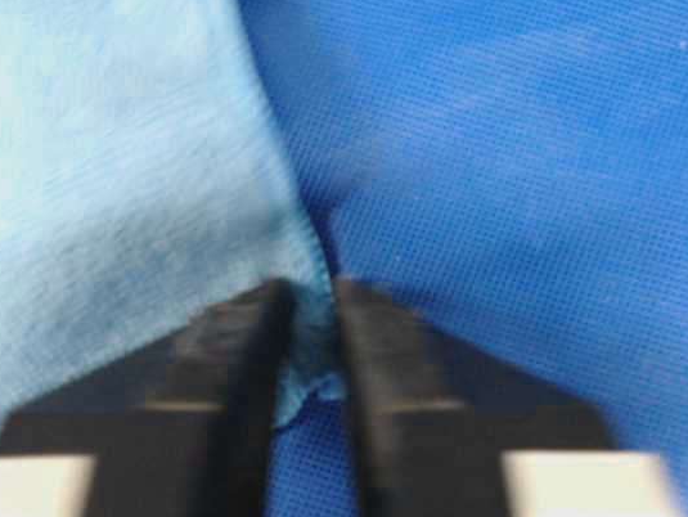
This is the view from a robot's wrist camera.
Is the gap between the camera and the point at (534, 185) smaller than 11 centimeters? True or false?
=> False
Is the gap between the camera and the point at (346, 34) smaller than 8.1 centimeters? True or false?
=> False
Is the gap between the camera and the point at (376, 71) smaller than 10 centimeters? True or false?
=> False
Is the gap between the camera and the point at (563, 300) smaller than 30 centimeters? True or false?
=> True
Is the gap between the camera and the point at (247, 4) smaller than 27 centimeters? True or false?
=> True
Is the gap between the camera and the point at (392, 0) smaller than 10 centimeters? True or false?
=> False
